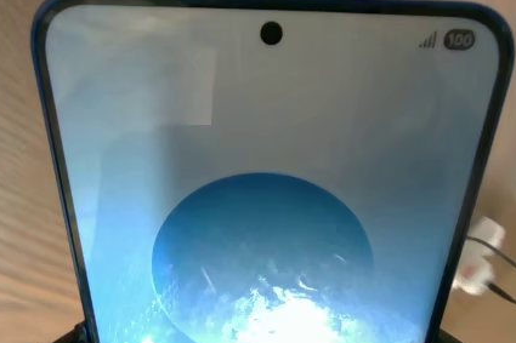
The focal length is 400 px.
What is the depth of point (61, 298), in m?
0.23
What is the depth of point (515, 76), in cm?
39.4
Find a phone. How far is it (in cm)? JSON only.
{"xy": [271, 121], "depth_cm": 6.7}
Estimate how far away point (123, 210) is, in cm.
7.5
